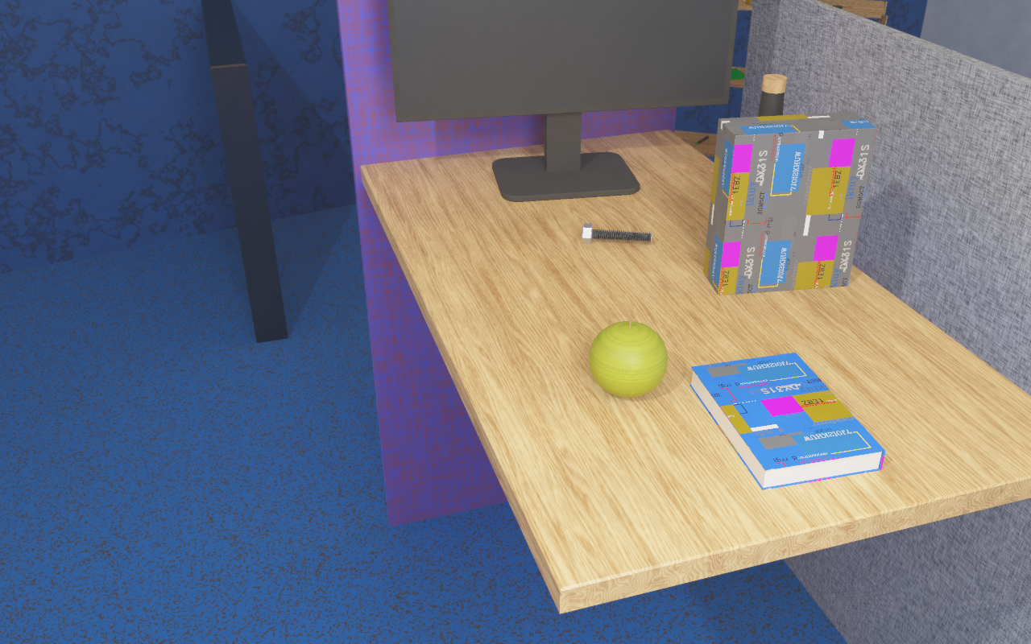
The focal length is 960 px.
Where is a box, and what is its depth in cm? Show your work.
Location: (786, 201)
Opposite edges: (781, 290), (798, 114)
Size in pixels = sqrt((798 - 781)^2 + (290 - 114)^2) = 177 px
True size: about 21.9 cm
Distance = focal length * true size / size in pixels = 960 * 21.9 / 177 = 118.8 cm
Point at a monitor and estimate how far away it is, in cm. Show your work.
Location: (558, 74)
Opposite edges: (395, 101), (727, 101)
Size in pixels = 727 - 395 = 332 px
True size: about 52.4 cm
Distance = focal length * true size / size in pixels = 960 * 52.4 / 332 = 151.5 cm
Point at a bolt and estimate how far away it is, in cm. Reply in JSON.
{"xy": [612, 235], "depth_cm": 134.2}
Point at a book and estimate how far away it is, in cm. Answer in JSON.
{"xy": [784, 421], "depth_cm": 94.8}
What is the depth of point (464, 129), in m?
1.648
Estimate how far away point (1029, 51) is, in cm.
396.2
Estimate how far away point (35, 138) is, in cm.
291.8
